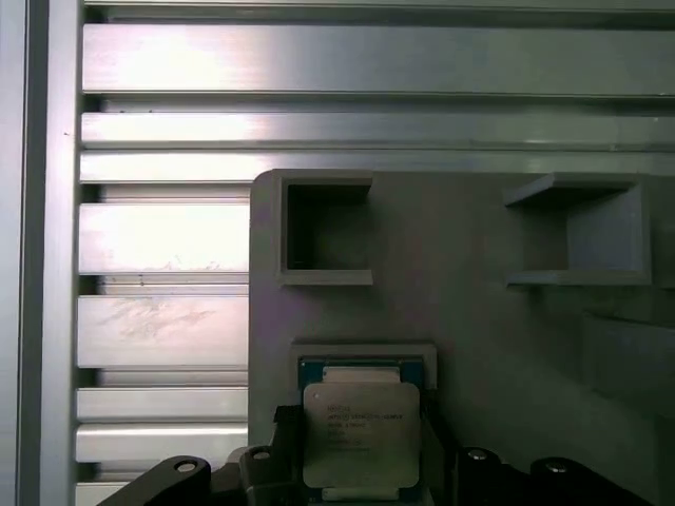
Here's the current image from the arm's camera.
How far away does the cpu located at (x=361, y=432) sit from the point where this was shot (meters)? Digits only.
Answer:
0.150
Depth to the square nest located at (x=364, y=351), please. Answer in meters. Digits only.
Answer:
0.162
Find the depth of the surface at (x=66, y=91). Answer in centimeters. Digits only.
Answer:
18.2
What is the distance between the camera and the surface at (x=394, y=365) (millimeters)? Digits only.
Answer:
159
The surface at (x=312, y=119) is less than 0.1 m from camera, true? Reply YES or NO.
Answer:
NO
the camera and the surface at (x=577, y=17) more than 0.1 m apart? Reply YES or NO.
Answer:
YES
